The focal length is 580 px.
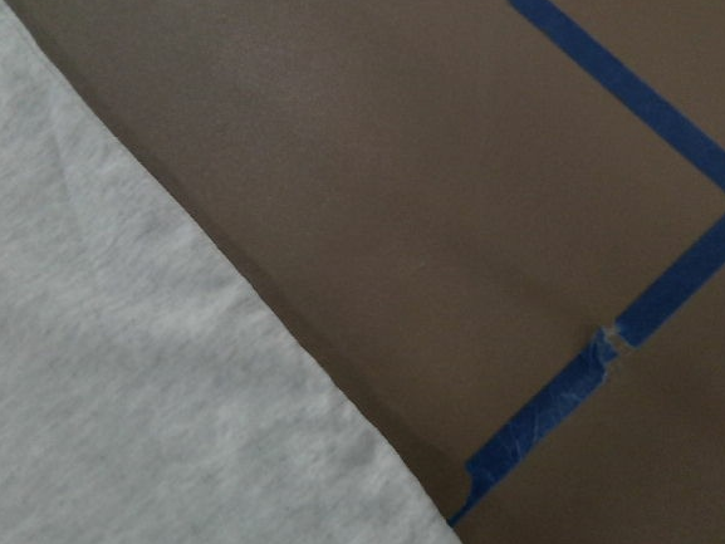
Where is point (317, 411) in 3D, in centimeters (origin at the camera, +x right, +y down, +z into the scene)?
(-1.3, 4.1, 17.1)

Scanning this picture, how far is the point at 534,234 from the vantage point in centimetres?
17.8

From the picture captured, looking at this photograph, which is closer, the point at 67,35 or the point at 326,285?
the point at 326,285

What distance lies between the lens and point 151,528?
168 millimetres

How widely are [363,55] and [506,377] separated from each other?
0.378 ft

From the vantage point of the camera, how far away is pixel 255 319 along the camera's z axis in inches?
7.01

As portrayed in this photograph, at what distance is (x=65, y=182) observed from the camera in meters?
0.19

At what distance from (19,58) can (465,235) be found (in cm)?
16.9

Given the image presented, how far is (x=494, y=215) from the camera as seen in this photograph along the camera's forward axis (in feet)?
0.59

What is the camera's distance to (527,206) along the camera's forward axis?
0.18 m

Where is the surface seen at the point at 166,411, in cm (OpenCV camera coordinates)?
(-5.9, 4.2, 17.4)

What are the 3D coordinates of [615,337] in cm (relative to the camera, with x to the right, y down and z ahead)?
(7.4, 1.9, 17.0)

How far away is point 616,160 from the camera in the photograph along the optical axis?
0.595 ft

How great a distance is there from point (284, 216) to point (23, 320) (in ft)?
0.29

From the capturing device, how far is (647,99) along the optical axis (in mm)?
184

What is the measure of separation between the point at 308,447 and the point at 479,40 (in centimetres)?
14.2

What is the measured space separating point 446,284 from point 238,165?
0.259 feet

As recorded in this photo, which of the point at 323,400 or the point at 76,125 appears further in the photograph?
the point at 76,125

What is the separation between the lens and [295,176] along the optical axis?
0.19 m

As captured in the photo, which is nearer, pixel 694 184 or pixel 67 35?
pixel 694 184

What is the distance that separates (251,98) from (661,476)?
171 millimetres
